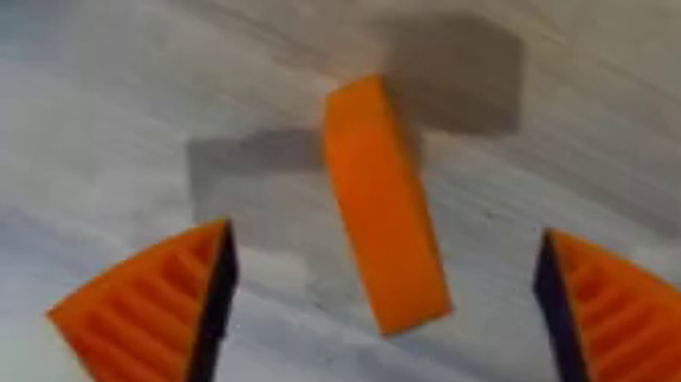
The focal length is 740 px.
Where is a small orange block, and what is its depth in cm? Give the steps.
Position in the image: (366, 157)
Edges: (341, 218), (421, 193)
Span in the image = sqrt((421 - 341)^2 + (218 - 193)^2) = 84 px
True span: about 2.2 cm
Distance = focal length * true span / span in the image = 740 * 2.2 / 84 = 19.4 cm
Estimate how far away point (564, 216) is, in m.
0.27
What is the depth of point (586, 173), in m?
0.27
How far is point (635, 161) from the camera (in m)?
0.27
